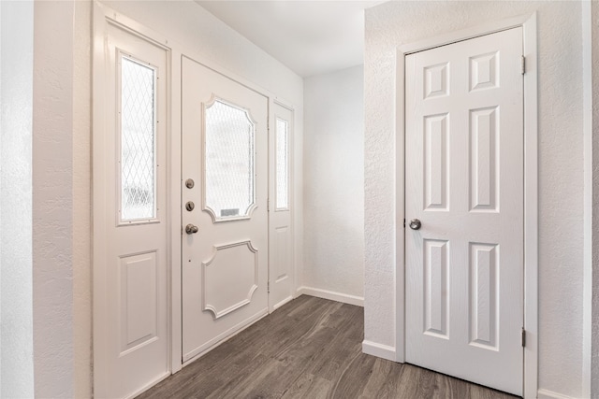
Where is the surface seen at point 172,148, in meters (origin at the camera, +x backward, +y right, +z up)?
(-1.75, -0.78, 0.31)

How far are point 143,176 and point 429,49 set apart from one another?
73.6 inches

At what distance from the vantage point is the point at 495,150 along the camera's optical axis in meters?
1.60

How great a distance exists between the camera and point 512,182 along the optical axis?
1.55 m

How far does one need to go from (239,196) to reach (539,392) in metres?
2.19

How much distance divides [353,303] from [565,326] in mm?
1684

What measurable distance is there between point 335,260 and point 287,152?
1217 mm

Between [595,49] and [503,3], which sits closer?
[595,49]

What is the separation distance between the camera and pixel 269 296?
2641 mm

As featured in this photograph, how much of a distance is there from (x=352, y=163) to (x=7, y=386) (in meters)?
2.64

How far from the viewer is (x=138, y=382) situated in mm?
1583

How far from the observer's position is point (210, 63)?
2.00 m

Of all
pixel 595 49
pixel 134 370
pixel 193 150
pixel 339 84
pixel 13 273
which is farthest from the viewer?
pixel 339 84

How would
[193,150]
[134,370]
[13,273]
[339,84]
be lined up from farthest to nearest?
[339,84] > [193,150] > [134,370] > [13,273]

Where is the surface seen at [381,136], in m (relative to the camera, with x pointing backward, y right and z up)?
(-1.93, 0.55, 0.42)

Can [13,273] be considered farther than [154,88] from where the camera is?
No

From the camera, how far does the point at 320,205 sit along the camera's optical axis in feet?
10.0

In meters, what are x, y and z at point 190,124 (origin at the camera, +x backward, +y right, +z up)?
(-1.88, -0.72, 0.49)

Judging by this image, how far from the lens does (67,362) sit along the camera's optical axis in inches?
39.2

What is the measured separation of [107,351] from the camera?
4.75 feet

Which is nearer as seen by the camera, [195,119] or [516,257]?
[516,257]

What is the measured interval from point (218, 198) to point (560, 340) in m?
2.17

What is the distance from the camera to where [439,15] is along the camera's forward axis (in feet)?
5.76
